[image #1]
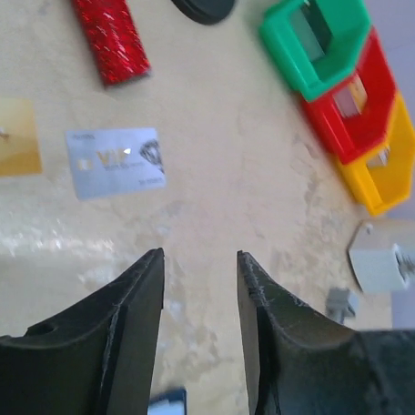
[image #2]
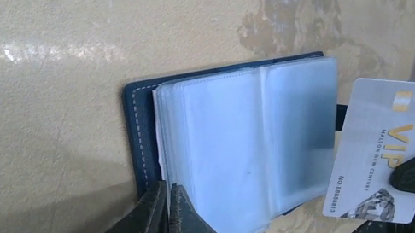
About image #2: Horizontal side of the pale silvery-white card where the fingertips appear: left
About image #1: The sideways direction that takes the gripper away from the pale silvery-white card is right.
